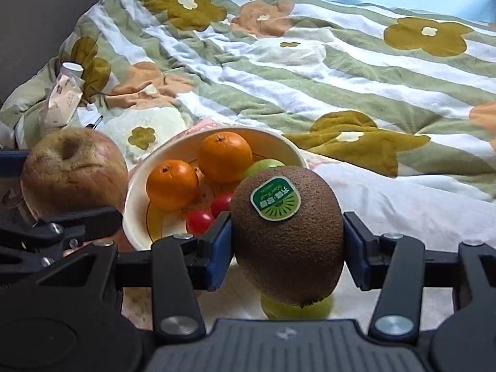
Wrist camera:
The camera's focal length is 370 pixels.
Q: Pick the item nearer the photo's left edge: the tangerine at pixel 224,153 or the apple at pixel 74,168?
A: The apple.
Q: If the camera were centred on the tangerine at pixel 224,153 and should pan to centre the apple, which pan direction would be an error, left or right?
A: Right.
